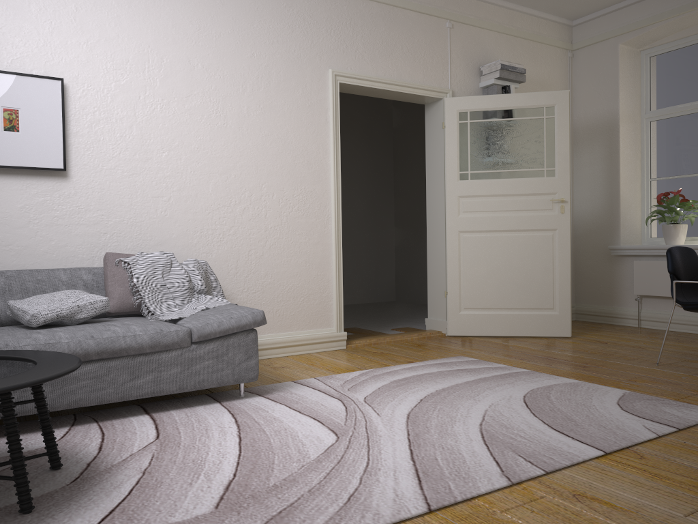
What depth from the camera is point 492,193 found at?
541cm

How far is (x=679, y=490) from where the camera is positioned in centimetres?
204

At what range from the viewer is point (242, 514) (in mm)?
1887

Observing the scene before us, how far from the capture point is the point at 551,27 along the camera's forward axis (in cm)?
632

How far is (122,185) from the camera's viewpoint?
13.2 ft

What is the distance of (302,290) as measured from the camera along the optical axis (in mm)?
4768

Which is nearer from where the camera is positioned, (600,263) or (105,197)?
(105,197)

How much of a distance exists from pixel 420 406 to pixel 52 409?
1750 millimetres

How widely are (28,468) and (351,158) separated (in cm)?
708

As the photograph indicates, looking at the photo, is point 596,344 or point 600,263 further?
point 600,263

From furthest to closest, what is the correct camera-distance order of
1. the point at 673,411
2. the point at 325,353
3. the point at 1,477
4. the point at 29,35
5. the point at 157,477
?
the point at 325,353
the point at 29,35
the point at 673,411
the point at 157,477
the point at 1,477

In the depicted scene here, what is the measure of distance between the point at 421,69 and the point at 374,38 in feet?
1.76

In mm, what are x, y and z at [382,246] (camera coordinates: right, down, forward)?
(147, -245, 9254)

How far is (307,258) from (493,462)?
279 centimetres

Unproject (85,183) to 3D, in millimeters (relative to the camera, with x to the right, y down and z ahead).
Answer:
(-1857, -508, 3899)

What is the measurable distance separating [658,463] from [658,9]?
16.1 feet

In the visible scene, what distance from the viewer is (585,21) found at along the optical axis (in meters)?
6.33

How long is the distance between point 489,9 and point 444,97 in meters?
1.12

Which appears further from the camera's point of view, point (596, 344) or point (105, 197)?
point (596, 344)

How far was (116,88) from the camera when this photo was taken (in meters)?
3.99

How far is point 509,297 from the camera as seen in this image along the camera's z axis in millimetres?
5410

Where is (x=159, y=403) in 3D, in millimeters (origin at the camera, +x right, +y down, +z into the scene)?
(-1156, 761, 3264)

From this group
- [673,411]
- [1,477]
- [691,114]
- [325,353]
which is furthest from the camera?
[691,114]
